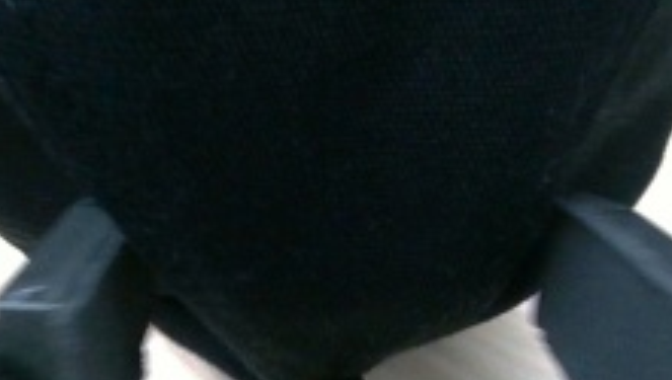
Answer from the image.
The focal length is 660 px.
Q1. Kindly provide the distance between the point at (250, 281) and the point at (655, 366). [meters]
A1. About 0.049 m.

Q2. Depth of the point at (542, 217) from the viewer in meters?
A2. 0.093 m or so.

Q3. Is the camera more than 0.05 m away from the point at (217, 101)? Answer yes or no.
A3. Yes.

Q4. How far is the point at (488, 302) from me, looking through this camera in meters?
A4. The camera is 0.102 m from the point at (488, 302).

